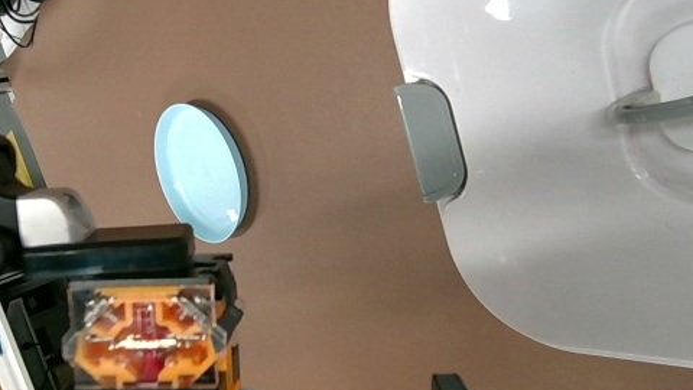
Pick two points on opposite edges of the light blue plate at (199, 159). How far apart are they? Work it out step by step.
Actual size ≈ 18.4 cm
Edge pixels: (179, 104), (224, 240)
Apparent size = √((224 − 179)² + (240 − 104)²) = 143 px
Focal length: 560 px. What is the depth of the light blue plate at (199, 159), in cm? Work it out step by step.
Distance from the camera = focal length × actual size / apparent size = 560 × 18.4 / 143 = 72.1 cm
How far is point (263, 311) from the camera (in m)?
0.736
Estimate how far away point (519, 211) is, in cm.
27.5
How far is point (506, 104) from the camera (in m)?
0.264
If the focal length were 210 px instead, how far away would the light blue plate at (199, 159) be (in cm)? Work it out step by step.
Distance from the camera = focal length × actual size / apparent size = 210 × 18.4 / 143 = 27.0 cm
